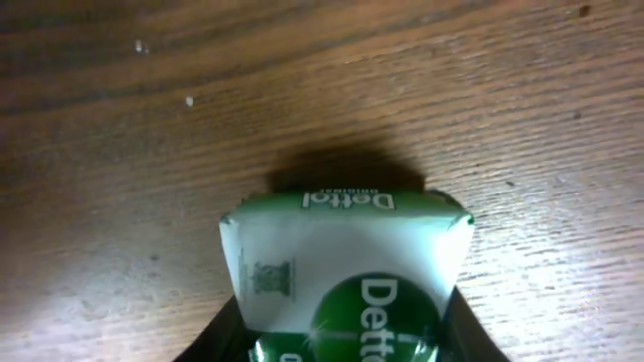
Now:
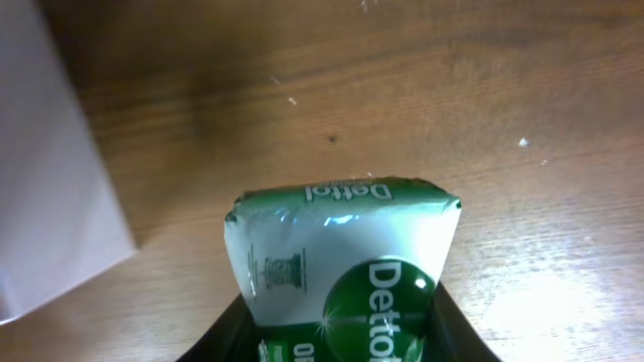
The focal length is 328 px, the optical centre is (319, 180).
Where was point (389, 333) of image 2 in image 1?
moved
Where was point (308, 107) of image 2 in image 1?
[224, 114]
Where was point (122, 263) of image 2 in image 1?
out of view
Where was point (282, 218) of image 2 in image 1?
moved
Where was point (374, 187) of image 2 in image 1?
on the gripper
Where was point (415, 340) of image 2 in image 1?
on the gripper
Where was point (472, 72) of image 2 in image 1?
[628, 21]
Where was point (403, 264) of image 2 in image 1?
moved
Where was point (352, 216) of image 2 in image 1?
moved
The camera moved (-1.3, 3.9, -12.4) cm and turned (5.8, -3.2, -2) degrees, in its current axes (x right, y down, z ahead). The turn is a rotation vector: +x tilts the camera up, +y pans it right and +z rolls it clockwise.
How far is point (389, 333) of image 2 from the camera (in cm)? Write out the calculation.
Match in image 1: it moved, so can't triangulate
Depth by eye ≈ 7.2 cm
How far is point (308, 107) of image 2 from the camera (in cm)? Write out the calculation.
Match in image 1: (224, 114)
Lens distortion: small
Corrected for the turn = (224, 114) rotated by (-5.8, 3.2, 2) degrees = (247, 146)
Disparity in x = 247 - 308 = -61 px
Pixels from centre = 247 - 319 = -72 px
Depth = (focal length × move right - pixels from centre × move ahead) / disparity = (328 × (-1.3) - (-72) × (-12.4)) / (-61) = (-426.4 - 892.8) / (-61) = -1319.2 / (-61) = 21.6 cm
